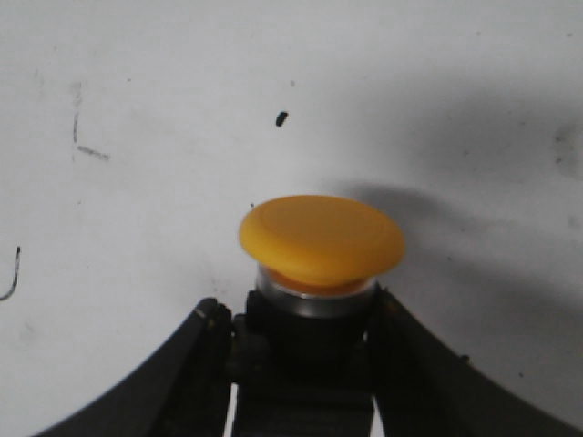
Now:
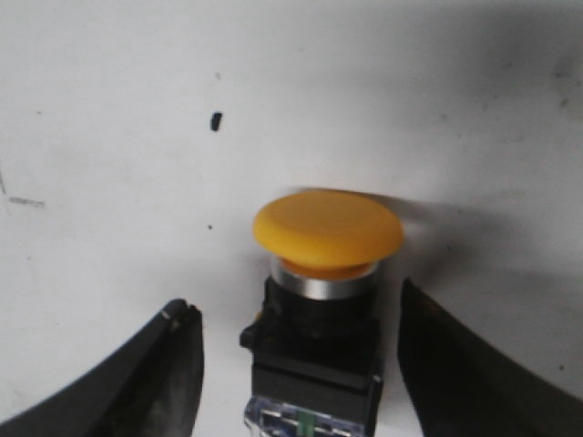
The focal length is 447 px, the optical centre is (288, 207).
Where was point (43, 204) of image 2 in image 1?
[107, 158]
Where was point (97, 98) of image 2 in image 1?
[184, 80]
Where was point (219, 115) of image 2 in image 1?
[285, 114]
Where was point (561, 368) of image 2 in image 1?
[520, 375]
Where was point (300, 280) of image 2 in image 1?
moved
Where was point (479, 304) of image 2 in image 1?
[463, 309]
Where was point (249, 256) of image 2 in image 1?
hidden
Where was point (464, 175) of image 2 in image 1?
[472, 201]
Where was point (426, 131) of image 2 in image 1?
[450, 161]
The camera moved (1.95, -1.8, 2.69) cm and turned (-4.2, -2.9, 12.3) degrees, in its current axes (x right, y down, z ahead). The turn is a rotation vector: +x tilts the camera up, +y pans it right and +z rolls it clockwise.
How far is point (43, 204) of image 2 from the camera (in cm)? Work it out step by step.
Match in image 1: (107, 158)
Lens distortion: small
Corrected for the turn = (107, 158) rotated by (4.2, 2.9, -12.3) degrees = (122, 163)
Disparity in x = 122 - 43 = 79 px
Pixels from centre = 122 - 288 = -166 px
Depth = (focal length × move right - pixels from centre × move ahead) / disparity = (447 × 1.95 - (-166) × 2.69) / 79 = (871.65 - (-446.54)) / 79 = 1318.19 / 79 = 16.7 cm
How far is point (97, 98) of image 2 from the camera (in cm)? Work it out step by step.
Match in image 1: (184, 80)
Lens distortion: small
Corrected for the turn = (184, 80) rotated by (4.2, 2.9, -12.3) degrees = (177, 69)
Disparity in x = 177 - 97 = 80 px
Pixels from centre = 177 - 288 = -111 px
Depth = (focal length × move right - pixels from centre × move ahead) / disparity = (447 × 1.95 - (-111) × 2.69) / 80 = (871.65 - (-298.59)) / 80 = 1170.24 / 80 = 14.6 cm
